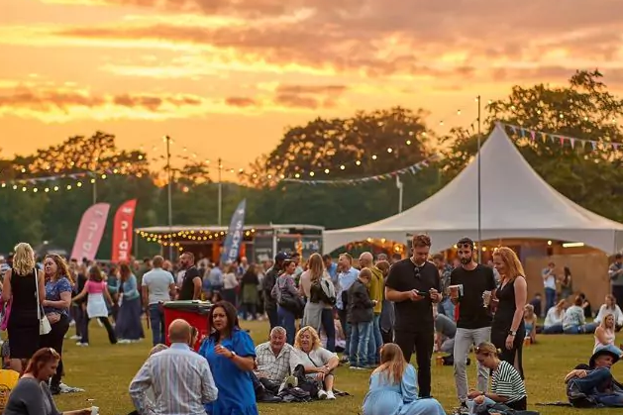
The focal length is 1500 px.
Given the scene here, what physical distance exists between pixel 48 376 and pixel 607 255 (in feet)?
97.4

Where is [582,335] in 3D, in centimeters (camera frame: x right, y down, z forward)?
(566, 266, 3124)

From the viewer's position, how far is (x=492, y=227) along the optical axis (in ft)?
132

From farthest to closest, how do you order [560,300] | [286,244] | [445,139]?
1. [445,139]
2. [286,244]
3. [560,300]

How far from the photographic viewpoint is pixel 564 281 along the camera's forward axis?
37.9 metres

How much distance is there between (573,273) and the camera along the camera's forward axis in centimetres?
4022

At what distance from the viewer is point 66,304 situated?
677 inches

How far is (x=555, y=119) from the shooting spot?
6914 cm

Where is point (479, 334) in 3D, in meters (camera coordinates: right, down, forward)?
(1.60, 1.21, 14.28)

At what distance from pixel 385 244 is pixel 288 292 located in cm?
3767

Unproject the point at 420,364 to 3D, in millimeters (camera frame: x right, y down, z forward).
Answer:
(1090, 1575, 15010)

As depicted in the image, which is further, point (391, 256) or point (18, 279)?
point (391, 256)

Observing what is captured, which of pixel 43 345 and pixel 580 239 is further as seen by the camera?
pixel 580 239

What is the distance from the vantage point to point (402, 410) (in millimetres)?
13577

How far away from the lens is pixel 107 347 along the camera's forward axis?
28.3 meters

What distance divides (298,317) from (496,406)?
9.89 meters

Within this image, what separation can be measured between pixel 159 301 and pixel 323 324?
2.85m

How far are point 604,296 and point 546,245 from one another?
467cm

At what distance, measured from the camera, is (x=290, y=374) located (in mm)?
16678

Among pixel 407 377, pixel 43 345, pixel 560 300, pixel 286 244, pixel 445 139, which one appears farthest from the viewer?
pixel 445 139

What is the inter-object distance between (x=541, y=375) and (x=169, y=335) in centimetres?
908

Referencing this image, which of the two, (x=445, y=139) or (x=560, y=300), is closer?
(x=560, y=300)

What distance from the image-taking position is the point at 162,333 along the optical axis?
22850 mm
